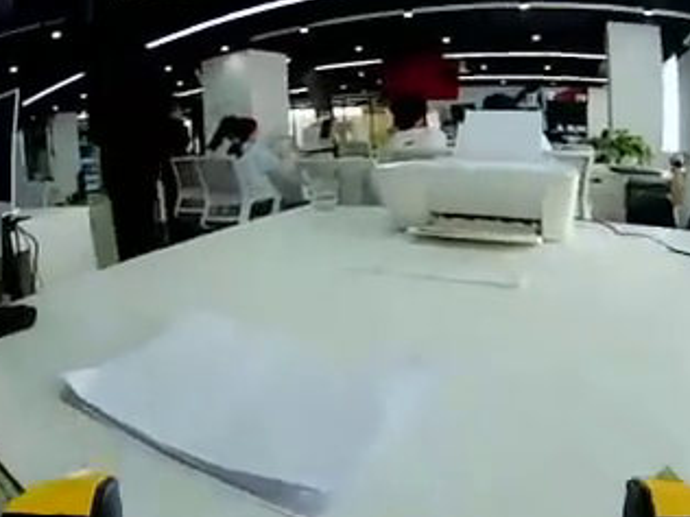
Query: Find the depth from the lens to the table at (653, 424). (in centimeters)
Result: 27.6 centimeters
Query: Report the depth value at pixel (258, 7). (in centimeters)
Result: 453.5 centimeters
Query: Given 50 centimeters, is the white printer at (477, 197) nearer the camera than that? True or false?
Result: False
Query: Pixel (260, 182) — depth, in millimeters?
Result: 3482 millimeters
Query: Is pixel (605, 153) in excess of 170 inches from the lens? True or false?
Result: False
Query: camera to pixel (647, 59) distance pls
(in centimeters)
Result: 442.8 centimeters
